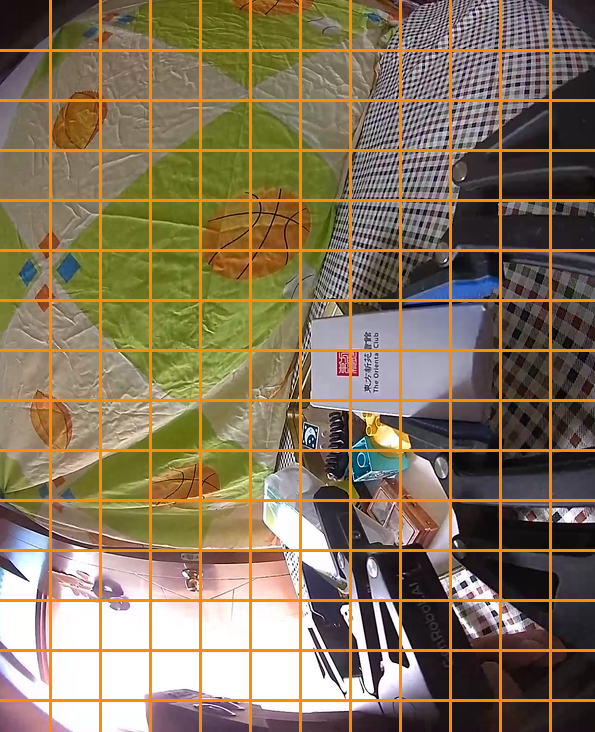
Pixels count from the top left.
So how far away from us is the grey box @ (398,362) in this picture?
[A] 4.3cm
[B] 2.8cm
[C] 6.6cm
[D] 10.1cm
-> [D] 10.1cm
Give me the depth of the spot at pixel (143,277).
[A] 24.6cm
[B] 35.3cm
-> [B] 35.3cm
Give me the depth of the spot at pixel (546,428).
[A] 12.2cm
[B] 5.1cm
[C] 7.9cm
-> [A] 12.2cm
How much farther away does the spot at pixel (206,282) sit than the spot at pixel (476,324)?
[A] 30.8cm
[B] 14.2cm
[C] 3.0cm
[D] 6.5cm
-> [A] 30.8cm
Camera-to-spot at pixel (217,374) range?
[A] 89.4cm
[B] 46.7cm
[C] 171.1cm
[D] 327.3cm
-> [B] 46.7cm
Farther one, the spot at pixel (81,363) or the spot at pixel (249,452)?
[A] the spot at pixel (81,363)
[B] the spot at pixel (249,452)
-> [B] the spot at pixel (249,452)
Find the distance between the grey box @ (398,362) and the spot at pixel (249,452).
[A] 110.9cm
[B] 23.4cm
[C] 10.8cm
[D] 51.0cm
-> [D] 51.0cm
